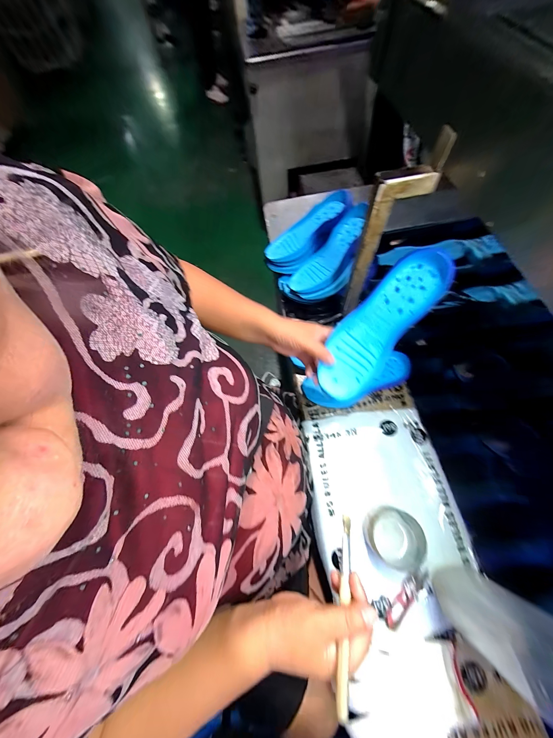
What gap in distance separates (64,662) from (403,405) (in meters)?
0.559

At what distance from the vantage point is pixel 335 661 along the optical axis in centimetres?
22.1

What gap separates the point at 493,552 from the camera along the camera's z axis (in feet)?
1.507

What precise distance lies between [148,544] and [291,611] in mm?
174

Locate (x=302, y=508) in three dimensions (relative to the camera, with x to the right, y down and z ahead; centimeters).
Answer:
(3.7, 20.3, 34.6)

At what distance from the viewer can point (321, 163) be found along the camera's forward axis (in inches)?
54.76

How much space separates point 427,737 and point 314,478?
34.0cm

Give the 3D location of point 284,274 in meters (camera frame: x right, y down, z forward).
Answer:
(0.022, -0.254, 0.641)

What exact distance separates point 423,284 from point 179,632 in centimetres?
44.6

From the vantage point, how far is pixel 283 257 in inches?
24.26

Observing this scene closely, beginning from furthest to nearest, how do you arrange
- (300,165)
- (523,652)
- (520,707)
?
(300,165) → (520,707) → (523,652)

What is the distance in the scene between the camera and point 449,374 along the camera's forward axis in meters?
0.527

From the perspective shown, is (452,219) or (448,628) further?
(452,219)

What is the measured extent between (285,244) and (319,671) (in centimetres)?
74.2

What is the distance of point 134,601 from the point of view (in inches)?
6.37

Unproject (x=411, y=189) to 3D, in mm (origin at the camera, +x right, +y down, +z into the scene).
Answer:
(182, -242, 321)

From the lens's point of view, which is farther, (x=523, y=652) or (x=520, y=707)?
(x=520, y=707)

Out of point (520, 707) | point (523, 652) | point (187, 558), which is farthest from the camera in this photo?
point (520, 707)

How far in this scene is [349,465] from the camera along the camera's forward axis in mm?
475

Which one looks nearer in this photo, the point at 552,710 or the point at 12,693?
the point at 12,693

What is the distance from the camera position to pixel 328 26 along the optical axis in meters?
1.173

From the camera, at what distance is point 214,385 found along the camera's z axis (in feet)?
0.755

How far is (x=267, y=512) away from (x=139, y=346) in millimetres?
243
